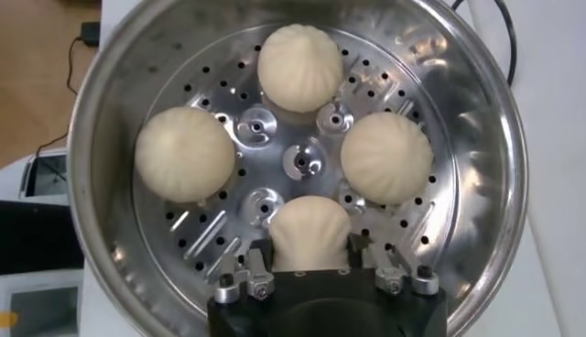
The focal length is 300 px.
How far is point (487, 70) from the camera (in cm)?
21.9
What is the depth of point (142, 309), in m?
0.17
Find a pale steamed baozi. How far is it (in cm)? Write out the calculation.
Position in the image: (387, 155)
Opposite edges: (344, 143), (428, 173)
Size in pixels = √((428 - 344)² + (173 - 143)²) = 89 px
Real size ≈ 7.0 cm
Depth = focal length × real size / size in pixels = 300 × 7.0 / 89 = 23.6 cm
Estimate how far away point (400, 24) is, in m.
0.26
